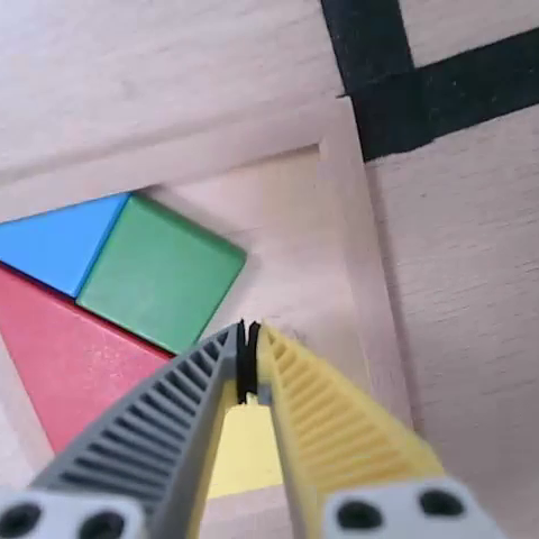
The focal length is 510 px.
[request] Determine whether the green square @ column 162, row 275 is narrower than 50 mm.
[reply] yes
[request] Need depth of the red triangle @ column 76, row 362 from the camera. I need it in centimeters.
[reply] 15.4 cm
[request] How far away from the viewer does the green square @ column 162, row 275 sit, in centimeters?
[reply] 14.6 cm
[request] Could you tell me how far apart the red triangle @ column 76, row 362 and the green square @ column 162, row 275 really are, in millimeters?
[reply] 39 mm
